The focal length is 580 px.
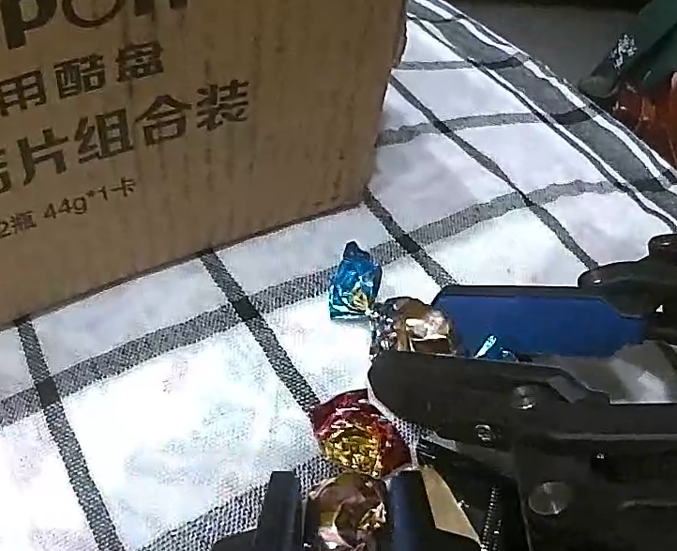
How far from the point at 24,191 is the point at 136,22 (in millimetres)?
47

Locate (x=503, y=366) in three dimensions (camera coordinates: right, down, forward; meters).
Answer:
(0.035, 0.019, 0.118)

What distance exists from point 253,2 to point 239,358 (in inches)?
3.56

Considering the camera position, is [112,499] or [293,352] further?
[293,352]

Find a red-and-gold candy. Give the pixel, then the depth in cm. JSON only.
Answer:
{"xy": [340, 539], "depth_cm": 10.4}

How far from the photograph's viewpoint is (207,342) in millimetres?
154

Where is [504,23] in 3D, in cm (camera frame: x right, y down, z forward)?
(69.0, -107.6, 220.6)

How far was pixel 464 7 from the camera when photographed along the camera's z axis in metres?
2.24

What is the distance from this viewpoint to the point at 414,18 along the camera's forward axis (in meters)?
0.32

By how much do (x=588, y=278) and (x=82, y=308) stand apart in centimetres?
14.0

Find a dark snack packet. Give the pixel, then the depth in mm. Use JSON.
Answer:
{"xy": [444, 511], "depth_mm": 97}

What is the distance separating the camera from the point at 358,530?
0.11m

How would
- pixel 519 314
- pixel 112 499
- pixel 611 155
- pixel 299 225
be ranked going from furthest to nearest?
pixel 611 155 > pixel 299 225 > pixel 519 314 > pixel 112 499

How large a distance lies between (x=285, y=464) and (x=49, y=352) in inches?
2.88

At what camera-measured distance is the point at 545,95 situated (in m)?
0.28

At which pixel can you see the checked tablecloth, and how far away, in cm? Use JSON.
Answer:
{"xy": [127, 455], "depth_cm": 12.9}

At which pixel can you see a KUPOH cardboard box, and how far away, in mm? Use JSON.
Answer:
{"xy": [5, 15], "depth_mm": 89}

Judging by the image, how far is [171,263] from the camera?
17.1 centimetres

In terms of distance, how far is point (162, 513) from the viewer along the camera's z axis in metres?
0.12

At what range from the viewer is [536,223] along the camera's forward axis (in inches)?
8.10
